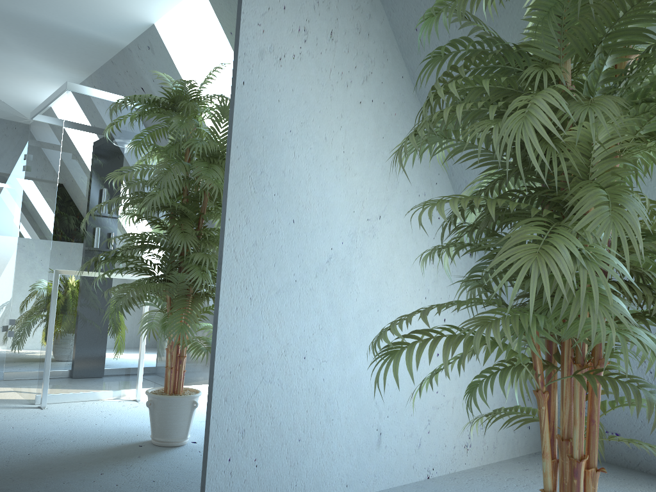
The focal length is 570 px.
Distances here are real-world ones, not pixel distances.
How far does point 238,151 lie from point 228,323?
0.60 metres

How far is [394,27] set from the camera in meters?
2.50

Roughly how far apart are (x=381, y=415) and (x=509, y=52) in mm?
1581

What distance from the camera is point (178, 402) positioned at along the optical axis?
1849mm

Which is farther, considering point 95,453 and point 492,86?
point 95,453

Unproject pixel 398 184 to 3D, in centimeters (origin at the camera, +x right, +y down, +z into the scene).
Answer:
(31, -27, 252)

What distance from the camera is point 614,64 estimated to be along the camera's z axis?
4.41 feet

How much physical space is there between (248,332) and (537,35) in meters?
1.30

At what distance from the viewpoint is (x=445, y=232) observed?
8.92ft

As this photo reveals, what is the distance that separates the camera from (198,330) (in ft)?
6.24

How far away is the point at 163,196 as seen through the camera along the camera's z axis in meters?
1.83

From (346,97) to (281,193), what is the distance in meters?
0.54

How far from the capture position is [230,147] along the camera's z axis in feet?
6.51

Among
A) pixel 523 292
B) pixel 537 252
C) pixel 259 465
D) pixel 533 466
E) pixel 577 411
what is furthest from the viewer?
pixel 533 466

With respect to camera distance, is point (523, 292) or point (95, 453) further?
point (95, 453)

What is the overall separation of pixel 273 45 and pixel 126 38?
1.81 feet

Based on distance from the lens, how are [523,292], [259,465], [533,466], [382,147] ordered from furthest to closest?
1. [533,466]
2. [382,147]
3. [259,465]
4. [523,292]

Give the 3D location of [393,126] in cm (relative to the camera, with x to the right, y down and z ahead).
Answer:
(29, -53, 251)

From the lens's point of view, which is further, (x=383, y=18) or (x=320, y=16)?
(x=383, y=18)

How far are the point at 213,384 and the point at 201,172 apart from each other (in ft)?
2.36

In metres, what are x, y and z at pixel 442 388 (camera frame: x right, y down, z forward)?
(0.54, 0.67, 2.68)

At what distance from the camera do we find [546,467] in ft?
4.34

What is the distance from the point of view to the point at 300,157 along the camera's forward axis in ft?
7.13
